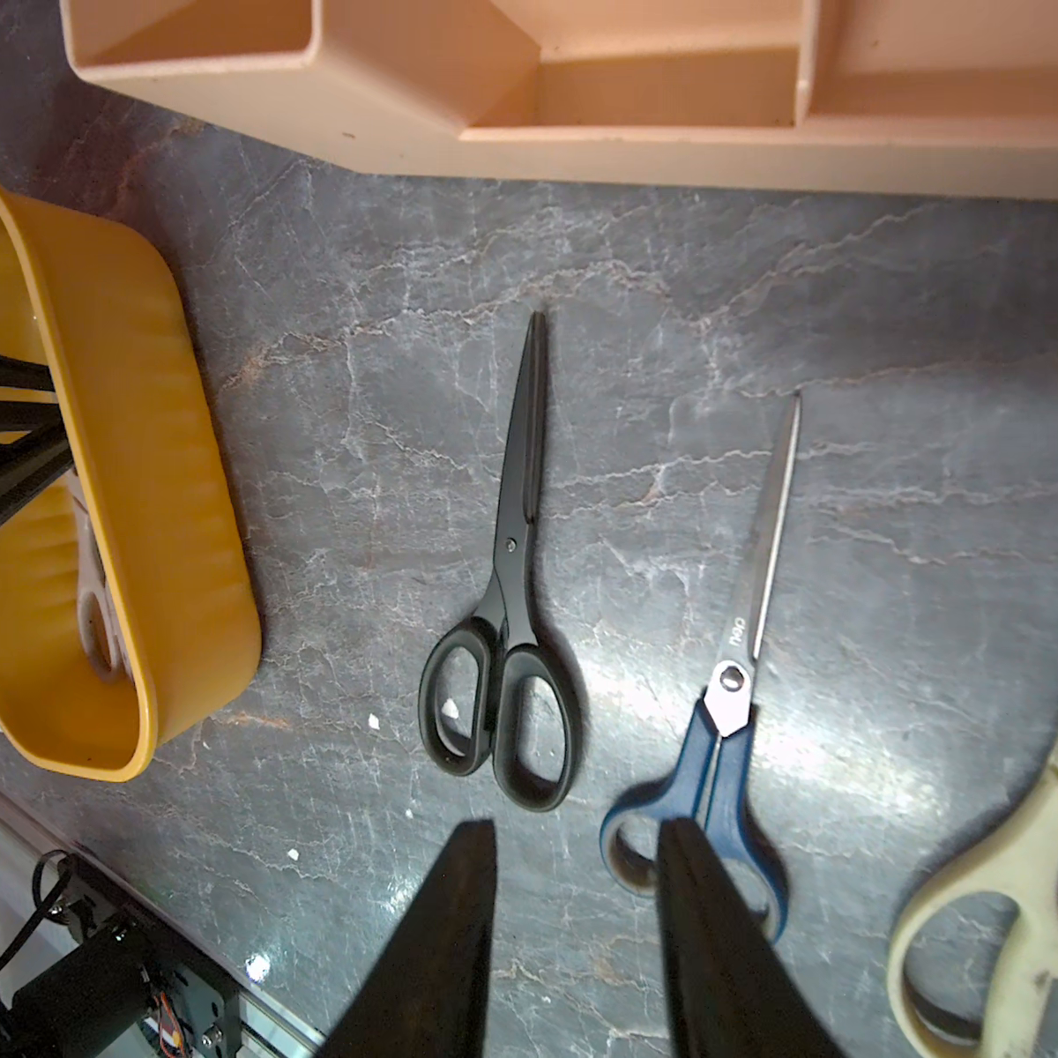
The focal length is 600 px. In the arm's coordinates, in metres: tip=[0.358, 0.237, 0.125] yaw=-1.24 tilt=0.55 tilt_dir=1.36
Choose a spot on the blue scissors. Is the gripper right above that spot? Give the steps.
Blue scissors: pixel (704, 791)
Where the gripper would land: (729, 632)
Gap right in the picture ≈ -0.005 m
Gap up in the picture ≈ -0.055 m
Picture right, in the arm's axes = (cos(yaw), sin(yaw)) = (cos(-1.24), sin(-1.24)) = (0.325, -0.946)
Picture up, in the arm's axes = (-sin(yaw), cos(yaw)) = (0.946, 0.325)
Move = gap right · picture right + gap up · picture up = -0.005 · (0.325, -0.946) + (-0.055) · (0.946, 0.325) = (-0.054, -0.013) m
New position = tip + move = (0.358, 0.237) + (-0.054, -0.013) = (0.304, 0.224) m
Length of the move = √((-0.054)² + (-0.013)²) = 0.056 m
Lined up (within 0.02 m)? 0.056 ≥ 0.02, so no
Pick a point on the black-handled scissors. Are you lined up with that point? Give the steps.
Black-handled scissors: pixel (498, 637)
Where the gripper would land: (729, 632)
Gap right in the picture ≈ -0.086 m
Gap up in the picture ≈ -0.017 m
Picture right, in the arm's axes = (cos(yaw), sin(yaw)) = (cos(-1.24), sin(-1.24)) = (0.325, -0.946)
Picture up, in the arm's axes = (-sin(yaw), cos(yaw)) = (0.946, 0.325)
Move = gap right · picture right + gap up · picture up = -0.086 · (0.325, -0.946) + (-0.017) · (0.946, 0.325) = (-0.044, 0.076) m
New position = tip + move = (0.358, 0.237) + (-0.044, 0.076) = (0.314, 0.313) m
Length of the move = √((-0.044)² + 0.076²) = 0.088 m
Lined up (within 0.02 m)? 0.088 ≥ 0.02, so no
